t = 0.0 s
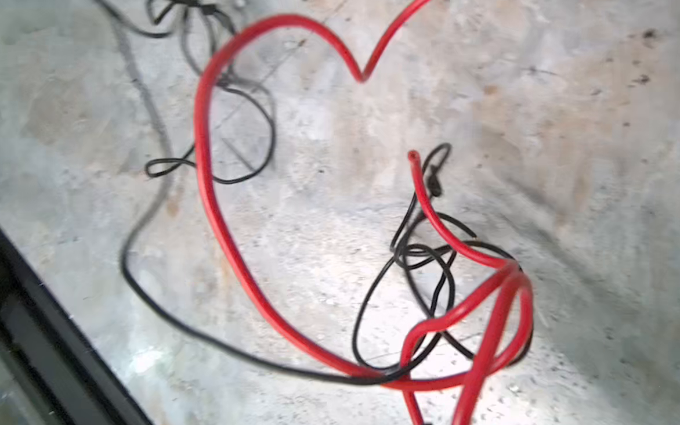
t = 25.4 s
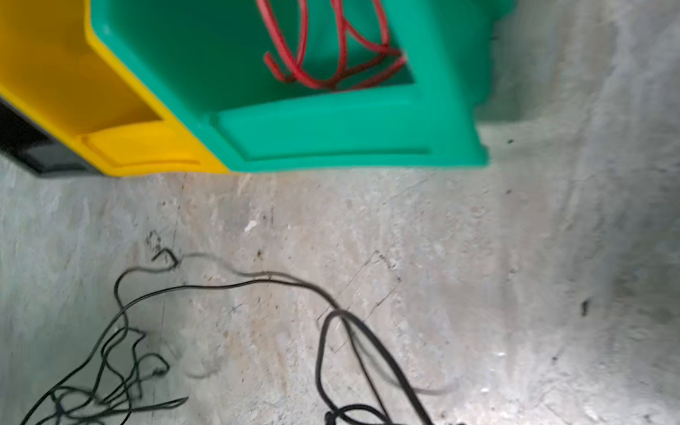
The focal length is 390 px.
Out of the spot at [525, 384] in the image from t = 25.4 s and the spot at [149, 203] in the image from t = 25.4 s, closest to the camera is the spot at [525, 384] in the image from t = 25.4 s.
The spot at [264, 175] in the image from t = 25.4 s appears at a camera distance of 0.230 meters.
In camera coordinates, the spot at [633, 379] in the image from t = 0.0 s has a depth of 0.114 meters.
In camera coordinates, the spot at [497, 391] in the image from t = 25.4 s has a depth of 0.138 meters.
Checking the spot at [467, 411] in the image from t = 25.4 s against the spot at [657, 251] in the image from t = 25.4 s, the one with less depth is the spot at [657, 251] in the image from t = 25.4 s.
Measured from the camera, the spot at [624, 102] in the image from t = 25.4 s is 0.106 meters away.
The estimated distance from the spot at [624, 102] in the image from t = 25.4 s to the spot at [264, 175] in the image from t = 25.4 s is 0.177 meters.
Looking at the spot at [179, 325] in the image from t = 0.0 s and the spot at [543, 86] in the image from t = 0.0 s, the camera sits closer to the spot at [543, 86] in the image from t = 0.0 s.
